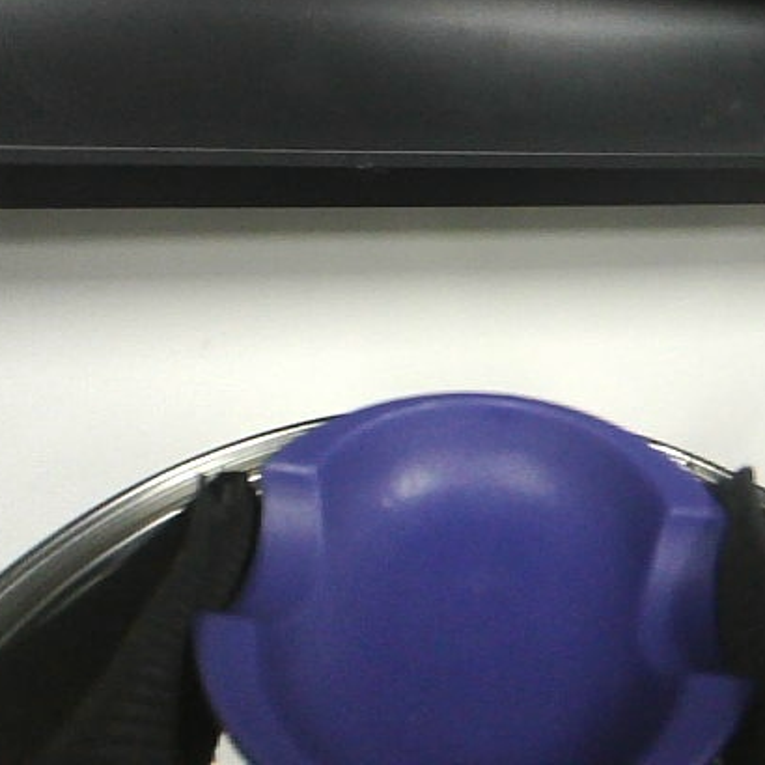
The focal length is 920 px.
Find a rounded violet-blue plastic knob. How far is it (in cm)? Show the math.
Pixel: (482, 579)
Edges: (247, 580), (713, 580)
Span in pixels = 713 - 247 = 466 px
Physical span ≈ 5.2 cm
Distance = focal length * physical span / span in pixels = 920 * 5.2 / 466 = 10.3 cm
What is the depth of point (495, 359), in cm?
45.3
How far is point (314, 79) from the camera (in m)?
0.361
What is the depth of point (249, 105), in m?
0.352
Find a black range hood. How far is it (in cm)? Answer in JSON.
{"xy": [109, 38], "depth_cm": 34.4}
